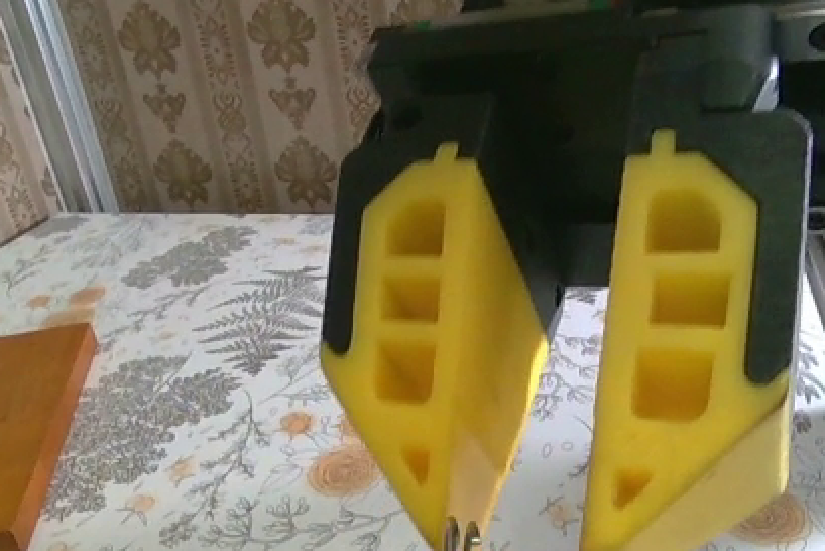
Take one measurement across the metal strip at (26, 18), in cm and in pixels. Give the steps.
Physical span ≈ 5.2 cm
Opposite edges: (4, 26), (58, 9)
Apparent span = √((58 - 4)² + (26 - 9)²) = 57 px
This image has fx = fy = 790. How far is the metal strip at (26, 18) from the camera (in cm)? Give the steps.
Distance from the camera = focal length · physical span / apparent span = 790 · 5.2 / 57 = 72.1 cm
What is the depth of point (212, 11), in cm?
72.9
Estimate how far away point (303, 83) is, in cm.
74.0
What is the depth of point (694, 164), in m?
0.113
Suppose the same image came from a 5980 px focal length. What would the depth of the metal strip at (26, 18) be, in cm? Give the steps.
Distance from the camera = focal length · physical span / apparent span = 5980 · 5.2 / 57 = 545.5 cm
